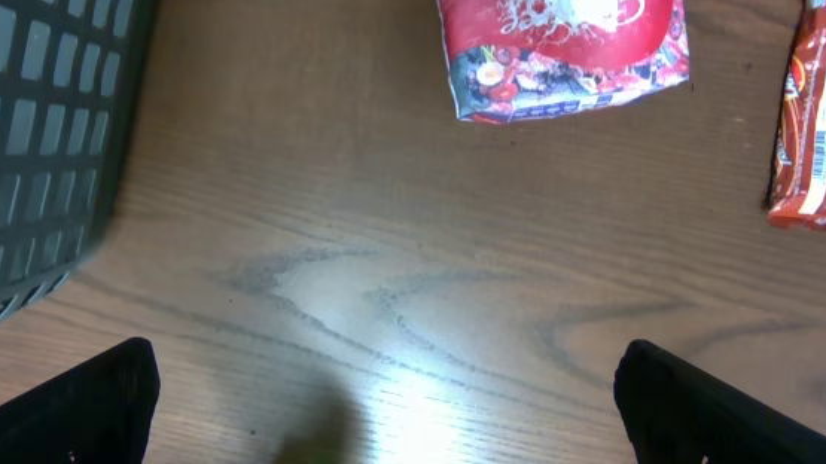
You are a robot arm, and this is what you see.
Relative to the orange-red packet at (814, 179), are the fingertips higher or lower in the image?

lower

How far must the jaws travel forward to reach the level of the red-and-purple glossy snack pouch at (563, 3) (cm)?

21.2 centimeters

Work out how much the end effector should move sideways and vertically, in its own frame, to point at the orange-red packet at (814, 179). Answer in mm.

right: 279 millimeters; down: 53 millimeters

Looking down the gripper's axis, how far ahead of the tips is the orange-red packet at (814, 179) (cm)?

21.2 centimeters

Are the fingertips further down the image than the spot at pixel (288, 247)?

yes

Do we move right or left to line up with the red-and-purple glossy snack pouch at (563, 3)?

right

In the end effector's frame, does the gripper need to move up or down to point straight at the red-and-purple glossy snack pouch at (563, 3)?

up

